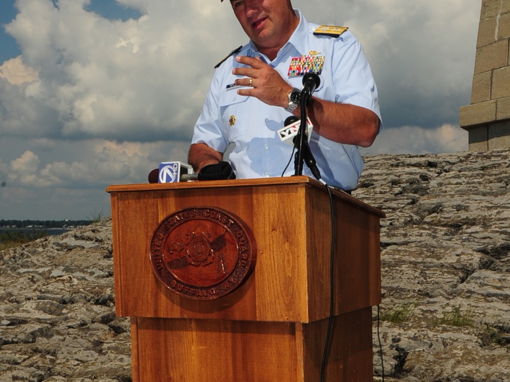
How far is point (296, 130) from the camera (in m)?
2.566
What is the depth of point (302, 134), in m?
2.535
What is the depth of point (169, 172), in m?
2.689
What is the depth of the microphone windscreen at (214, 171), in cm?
265.4
